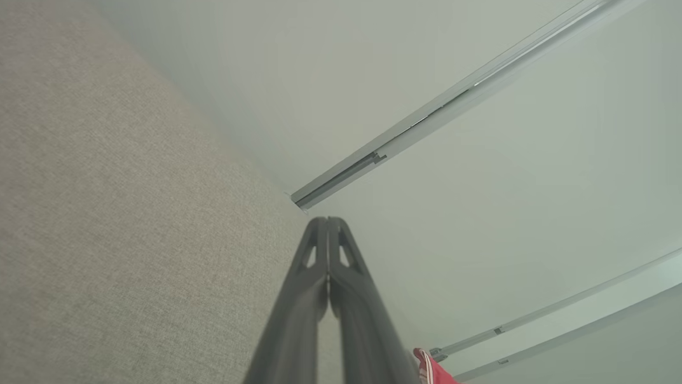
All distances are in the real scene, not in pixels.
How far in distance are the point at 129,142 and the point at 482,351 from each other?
146.4 centimetres

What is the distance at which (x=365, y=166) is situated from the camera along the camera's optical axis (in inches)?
32.06

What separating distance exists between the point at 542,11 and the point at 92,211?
2.777 feet

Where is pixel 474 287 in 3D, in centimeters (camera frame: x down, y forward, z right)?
(34.9, 112.9, 48.9)

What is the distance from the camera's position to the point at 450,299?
1151mm

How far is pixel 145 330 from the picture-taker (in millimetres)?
180

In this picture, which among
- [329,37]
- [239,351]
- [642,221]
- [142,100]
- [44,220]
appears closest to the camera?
[44,220]

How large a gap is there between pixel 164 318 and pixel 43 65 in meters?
0.211

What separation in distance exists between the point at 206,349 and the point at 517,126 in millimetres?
854

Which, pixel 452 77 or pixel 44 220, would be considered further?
pixel 452 77

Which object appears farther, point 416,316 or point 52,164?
point 416,316

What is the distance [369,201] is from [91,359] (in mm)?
755

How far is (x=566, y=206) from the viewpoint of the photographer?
38.31 inches

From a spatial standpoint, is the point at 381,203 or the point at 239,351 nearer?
the point at 239,351

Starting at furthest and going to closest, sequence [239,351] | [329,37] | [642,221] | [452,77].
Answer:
[642,221] > [452,77] > [329,37] > [239,351]

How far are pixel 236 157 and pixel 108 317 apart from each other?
0.275 meters

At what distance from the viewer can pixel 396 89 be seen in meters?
0.707

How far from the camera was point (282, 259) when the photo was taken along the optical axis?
1.160ft

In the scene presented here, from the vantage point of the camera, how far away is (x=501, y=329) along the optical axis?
1295mm

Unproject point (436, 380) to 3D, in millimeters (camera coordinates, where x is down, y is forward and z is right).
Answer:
(314, 505, 161)

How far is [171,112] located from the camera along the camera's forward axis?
1.107ft

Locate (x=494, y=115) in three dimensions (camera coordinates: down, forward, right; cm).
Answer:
(-19.1, 78.1, 38.1)

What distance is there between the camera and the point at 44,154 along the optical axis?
7.25 inches
